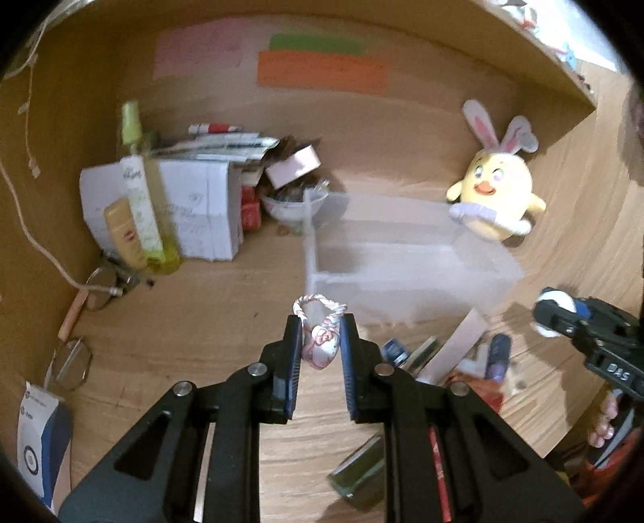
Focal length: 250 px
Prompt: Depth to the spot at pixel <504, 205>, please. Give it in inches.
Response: 13in.

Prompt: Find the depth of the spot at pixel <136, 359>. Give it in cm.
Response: About 18cm from the camera.

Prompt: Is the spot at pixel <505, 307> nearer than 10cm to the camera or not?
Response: No.

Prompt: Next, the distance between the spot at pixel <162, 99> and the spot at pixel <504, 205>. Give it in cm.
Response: The distance is about 61cm.

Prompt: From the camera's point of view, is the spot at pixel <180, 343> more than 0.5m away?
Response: No.

